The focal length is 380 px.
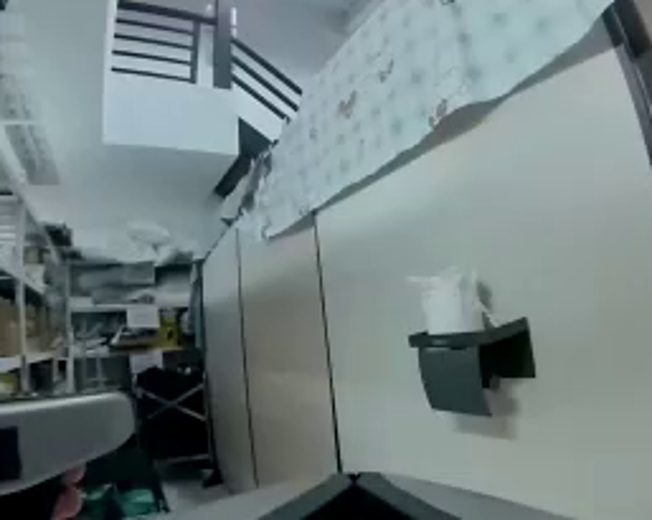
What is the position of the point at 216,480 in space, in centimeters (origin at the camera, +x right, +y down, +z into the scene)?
(-77.0, 150.6, 235.3)

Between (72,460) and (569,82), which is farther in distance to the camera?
(569,82)

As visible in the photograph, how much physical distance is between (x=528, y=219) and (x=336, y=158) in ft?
1.930

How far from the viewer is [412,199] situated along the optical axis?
769mm

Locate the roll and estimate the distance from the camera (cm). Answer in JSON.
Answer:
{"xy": [445, 300], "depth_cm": 55.7}

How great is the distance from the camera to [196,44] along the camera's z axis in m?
3.355

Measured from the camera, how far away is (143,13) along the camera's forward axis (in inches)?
124.31

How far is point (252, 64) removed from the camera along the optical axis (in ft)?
11.921

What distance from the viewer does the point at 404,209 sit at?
790 millimetres

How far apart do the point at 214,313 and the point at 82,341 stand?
180.4cm

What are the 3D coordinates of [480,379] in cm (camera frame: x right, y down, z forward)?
(21.5, 16.5, 49.1)

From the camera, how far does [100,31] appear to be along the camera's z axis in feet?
5.500

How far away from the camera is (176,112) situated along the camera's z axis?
2999 mm

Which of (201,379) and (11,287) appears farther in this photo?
(201,379)

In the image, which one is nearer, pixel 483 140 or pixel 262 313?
pixel 483 140

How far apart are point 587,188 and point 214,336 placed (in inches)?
90.30

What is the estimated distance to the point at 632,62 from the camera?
15.01 inches

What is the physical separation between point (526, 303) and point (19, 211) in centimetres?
237.3
